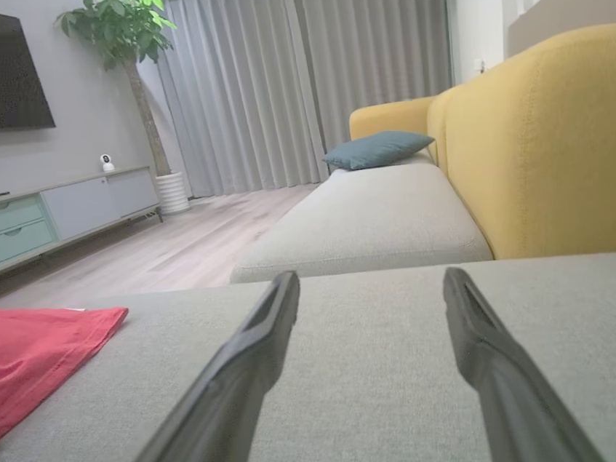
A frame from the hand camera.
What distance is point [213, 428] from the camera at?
about 6.4 centimetres

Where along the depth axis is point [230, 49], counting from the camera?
about 391.4 centimetres

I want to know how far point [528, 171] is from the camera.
about 53.2 centimetres

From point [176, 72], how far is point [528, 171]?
about 430.1 centimetres

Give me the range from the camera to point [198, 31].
about 394.8 centimetres

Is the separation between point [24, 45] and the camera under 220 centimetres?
no

